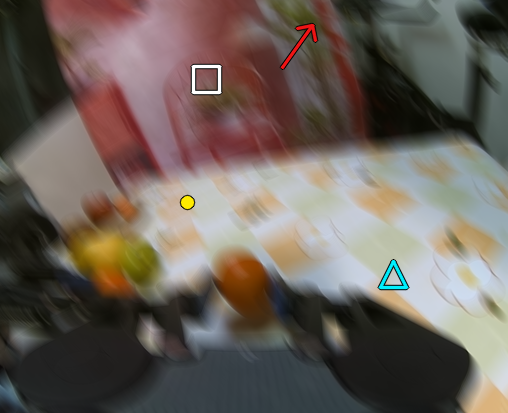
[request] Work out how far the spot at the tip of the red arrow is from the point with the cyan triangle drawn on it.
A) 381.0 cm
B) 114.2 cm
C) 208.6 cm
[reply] B
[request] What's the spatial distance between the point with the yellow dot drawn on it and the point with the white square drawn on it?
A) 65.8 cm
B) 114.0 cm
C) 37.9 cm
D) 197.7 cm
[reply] A
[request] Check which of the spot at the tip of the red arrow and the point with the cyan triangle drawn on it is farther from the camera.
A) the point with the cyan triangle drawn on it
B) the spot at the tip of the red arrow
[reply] B
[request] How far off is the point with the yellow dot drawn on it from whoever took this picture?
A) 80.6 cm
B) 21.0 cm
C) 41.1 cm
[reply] C
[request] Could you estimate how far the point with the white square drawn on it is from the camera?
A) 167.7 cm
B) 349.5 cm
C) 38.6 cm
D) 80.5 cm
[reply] D
